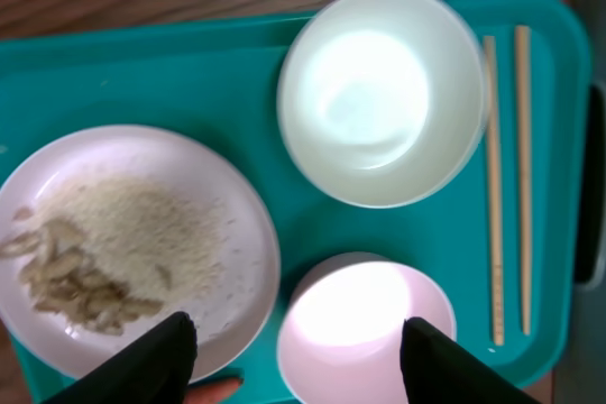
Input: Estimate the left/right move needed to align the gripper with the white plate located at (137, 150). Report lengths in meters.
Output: Maybe 0.103 m left.
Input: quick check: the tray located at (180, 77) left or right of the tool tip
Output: I'd say left.
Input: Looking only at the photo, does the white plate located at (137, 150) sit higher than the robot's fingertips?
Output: Yes.
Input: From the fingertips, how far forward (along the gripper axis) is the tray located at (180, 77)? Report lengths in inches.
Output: Around 6.8 in to go.
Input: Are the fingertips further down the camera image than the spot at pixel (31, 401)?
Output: No.
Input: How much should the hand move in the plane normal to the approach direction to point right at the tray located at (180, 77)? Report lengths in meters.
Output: It's 0.076 m left and 0.042 m up in the gripper's frame.
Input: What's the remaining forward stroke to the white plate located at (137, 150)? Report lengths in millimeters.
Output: About 152 mm.
